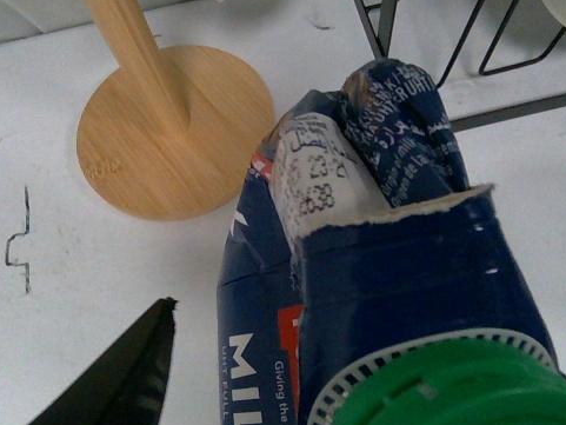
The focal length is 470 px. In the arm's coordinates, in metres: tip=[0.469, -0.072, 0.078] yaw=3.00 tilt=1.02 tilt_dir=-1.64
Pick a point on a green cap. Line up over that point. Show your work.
Green cap: at (472, 414)
Spot straight below the gripper: (301, 302)
Error right in the image ≈ 0.016 m
Error up in the image ≈ -0.026 m
Image right, in the arm's axes = (cos(yaw), sin(yaw)) = (cos(3.00), sin(3.00)) = (-0.990, 0.141)
Image up, in the arm's axes = (-sin(yaw), cos(yaw)) = (-0.141, -0.990)
Move = error right × image right + error up × image up = 0.016 × (-0.990, 0.141) + (-0.026) × (-0.141, -0.990) = (-0.012, 0.028) m
Target = tip + move = (0.469, -0.072) + (-0.012, 0.028) = (0.457, -0.044) m
Distance to move = √((-0.012)² + 0.028²) = 0.030 m
Lined up before the move (within 0.02 m)? 0.030 ≥ 0.02, so no
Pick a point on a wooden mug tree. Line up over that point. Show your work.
Wooden mug tree: at (172, 131)
Spot straight below the gripper: (301, 302)
Error right in the image ≈ -0.075 m
Error up in the image ≈ 0.144 m
Image right, in the arm's axes = (cos(yaw), sin(yaw)) = (cos(3.00), sin(3.00)) = (-0.990, 0.141)
Image up, in the arm's axes = (-sin(yaw), cos(yaw)) = (-0.141, -0.990)
Move = error right × image right + error up × image up = -0.075 × (-0.990, 0.141) + 0.144 × (-0.141, -0.990) = (0.054, -0.153) m
Target = tip + move = (0.469, -0.072) + (0.054, -0.153) = (0.523, -0.225) m
Distance to move = √(0.054² + (-0.153)²) = 0.162 m
Lined up before the move (within 0.02 m)? 0.162 ≥ 0.02, so no
